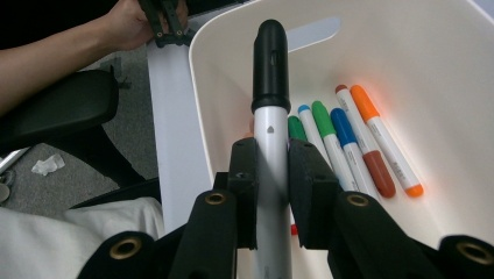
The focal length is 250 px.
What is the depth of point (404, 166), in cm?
24.5
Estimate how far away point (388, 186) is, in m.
0.240
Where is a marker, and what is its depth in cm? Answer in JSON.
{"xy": [400, 166], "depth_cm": 24.7}
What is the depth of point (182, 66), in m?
0.371
